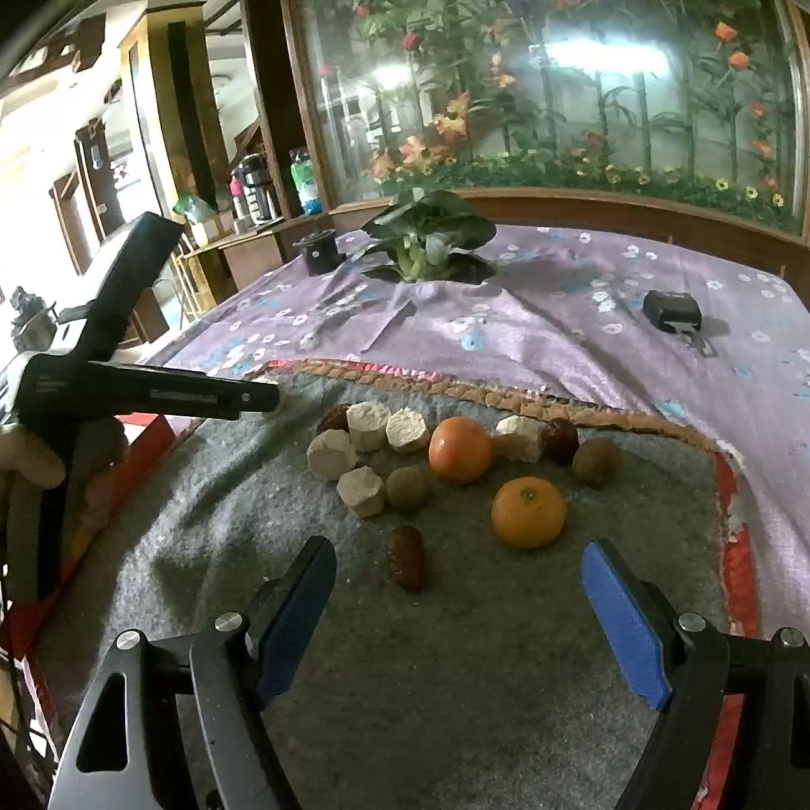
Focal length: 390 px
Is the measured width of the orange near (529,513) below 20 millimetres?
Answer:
no
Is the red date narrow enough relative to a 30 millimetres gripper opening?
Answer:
yes
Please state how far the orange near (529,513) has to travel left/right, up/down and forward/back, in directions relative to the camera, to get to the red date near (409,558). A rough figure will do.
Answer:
left by 52 millimetres, down by 21 millimetres, forward by 5 millimetres
